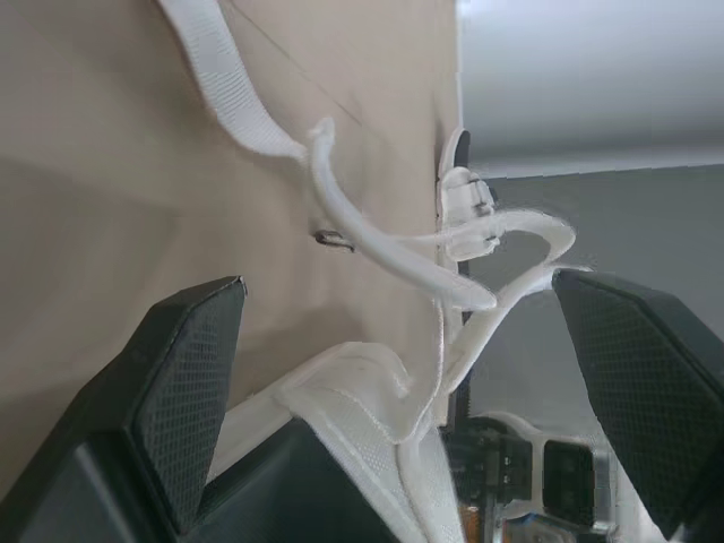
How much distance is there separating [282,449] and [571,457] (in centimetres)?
20.7

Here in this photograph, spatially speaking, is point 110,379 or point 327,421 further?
point 327,421

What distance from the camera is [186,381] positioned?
6.8cm

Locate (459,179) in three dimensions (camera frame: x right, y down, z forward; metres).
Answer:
(0.115, -0.108, 0.534)

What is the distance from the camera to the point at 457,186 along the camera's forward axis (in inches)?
20.68

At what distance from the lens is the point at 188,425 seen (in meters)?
0.068

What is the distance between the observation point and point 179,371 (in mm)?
66

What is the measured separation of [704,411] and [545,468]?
23.2cm

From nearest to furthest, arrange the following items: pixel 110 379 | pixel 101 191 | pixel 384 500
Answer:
pixel 110 379 → pixel 101 191 → pixel 384 500

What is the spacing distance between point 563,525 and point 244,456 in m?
0.232

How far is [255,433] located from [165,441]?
0.191 feet

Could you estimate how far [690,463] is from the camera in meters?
0.062

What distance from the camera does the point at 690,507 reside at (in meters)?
0.063

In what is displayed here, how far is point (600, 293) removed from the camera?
8.4 centimetres

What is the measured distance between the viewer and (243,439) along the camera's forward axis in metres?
0.114

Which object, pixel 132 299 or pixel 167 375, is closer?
pixel 167 375

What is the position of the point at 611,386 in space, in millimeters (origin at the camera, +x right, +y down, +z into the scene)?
(45, 21, 80)

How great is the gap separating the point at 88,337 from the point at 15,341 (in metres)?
0.014

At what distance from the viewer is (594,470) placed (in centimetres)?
24.0

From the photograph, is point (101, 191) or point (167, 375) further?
point (101, 191)

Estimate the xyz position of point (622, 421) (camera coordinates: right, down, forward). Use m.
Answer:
(0.045, 0.027, 0.077)

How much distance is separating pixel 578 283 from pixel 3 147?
11.2 centimetres

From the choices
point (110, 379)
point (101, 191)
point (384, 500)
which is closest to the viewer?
point (110, 379)
